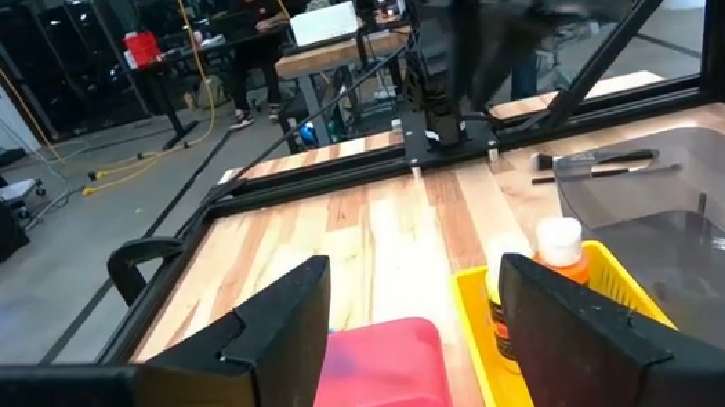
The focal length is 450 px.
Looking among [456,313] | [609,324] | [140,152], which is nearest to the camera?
[609,324]

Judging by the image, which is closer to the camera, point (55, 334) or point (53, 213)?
point (55, 334)

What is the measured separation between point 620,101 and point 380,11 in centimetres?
137.5

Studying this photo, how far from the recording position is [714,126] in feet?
1.697

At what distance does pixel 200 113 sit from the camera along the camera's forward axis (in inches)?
190.94

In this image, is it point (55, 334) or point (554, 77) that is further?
point (554, 77)

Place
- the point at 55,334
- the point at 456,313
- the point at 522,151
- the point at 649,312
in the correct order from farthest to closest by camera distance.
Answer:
the point at 55,334 > the point at 522,151 > the point at 456,313 > the point at 649,312

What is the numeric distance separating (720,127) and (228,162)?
3.350m

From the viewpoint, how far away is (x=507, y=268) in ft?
0.332

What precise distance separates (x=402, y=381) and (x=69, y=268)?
3029 millimetres

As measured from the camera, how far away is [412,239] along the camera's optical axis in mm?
493

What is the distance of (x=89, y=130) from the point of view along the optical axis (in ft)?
16.343

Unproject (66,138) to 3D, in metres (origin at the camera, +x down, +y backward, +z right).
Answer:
(-0.724, -5.063, -3.283)

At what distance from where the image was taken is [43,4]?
4.439 m

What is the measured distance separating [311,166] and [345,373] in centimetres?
44.2

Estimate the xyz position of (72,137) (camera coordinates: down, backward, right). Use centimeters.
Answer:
(-73.4, -502.2, -319.6)

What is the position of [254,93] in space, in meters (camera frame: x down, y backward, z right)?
(-1.033, -4.204, -1.001)

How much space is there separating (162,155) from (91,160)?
2.862 ft

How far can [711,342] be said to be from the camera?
0.289 metres

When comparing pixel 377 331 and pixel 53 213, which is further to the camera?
pixel 53 213

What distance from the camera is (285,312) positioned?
0.243 ft

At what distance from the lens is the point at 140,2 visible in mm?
4348

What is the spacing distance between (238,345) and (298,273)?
0.030 meters
